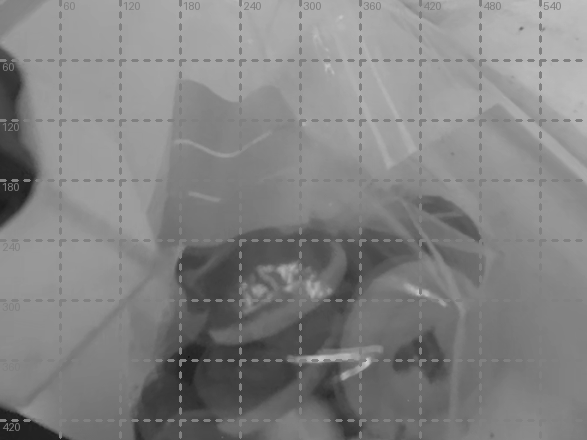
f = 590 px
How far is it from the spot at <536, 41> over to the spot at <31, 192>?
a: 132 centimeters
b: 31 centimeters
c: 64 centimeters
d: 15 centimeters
d
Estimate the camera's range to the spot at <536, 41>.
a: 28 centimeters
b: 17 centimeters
b
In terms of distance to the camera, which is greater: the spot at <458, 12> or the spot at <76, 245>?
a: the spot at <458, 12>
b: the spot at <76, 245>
a
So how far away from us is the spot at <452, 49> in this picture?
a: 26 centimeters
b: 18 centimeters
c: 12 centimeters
b
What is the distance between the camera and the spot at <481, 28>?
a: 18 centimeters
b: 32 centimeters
a
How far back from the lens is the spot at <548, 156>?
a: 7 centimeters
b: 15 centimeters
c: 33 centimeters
b
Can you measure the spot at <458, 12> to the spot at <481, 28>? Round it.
1 centimeter
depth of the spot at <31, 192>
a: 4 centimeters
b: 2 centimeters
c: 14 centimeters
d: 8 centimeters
d
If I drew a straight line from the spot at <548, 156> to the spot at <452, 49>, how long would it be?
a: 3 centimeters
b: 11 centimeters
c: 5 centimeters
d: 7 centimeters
c
